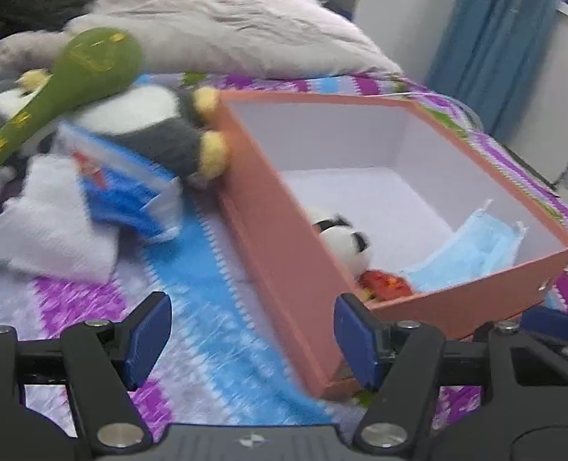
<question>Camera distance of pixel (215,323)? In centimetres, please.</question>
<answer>Around 36.4 centimetres</answer>
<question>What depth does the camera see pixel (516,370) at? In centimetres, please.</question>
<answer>Around 8.7 centimetres</answer>
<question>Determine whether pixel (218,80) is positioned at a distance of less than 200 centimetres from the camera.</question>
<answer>Yes</answer>
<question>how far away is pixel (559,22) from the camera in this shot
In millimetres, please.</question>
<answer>Around 1863 millimetres</answer>
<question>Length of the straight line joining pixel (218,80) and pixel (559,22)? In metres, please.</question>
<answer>Around 2.114 metres</answer>
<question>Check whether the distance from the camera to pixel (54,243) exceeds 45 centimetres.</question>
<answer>No</answer>
